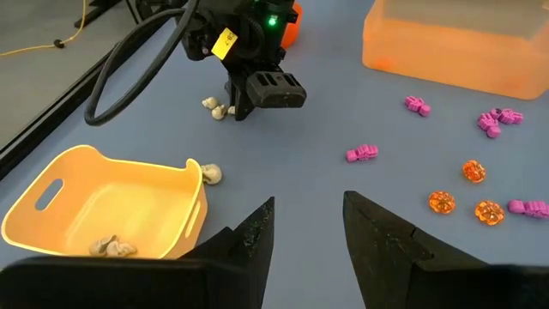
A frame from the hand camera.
I want to know how far point (475, 196) is from the camera. In cm, please. Tell me briefly.
Point (475, 196) lies at roughly 28.4 cm from the camera.
From this vantage point, how far off is point (343, 65)? In cm, please. Tell me briefly.
The camera sees point (343, 65) at a depth of 43.3 cm.
how far away is point (522, 96) from the camera in this shot
In cm, please. Tell me briefly.
Relative to the camera, point (522, 96) sits at a depth of 36.4 cm.
From this vantage point, how far off is point (485, 246)? In cm, please. Tell me briefly.
Along the camera's viewing axis, point (485, 246) is 25.3 cm out.
quick check: point (208, 148) or point (353, 187) closer to cam? Tell me briefly.
Comparing point (208, 148) and point (353, 187), the smaller distance from the camera belongs to point (353, 187).
Point (99, 39) — depth? In cm, please. Tell me briefly.
Point (99, 39) has a depth from the camera of 225.8 cm.
what is distance between point (485, 246) and point (208, 148)
In cm, please. Tell me briefly.
Point (485, 246) and point (208, 148) sit about 30.5 cm from each other.
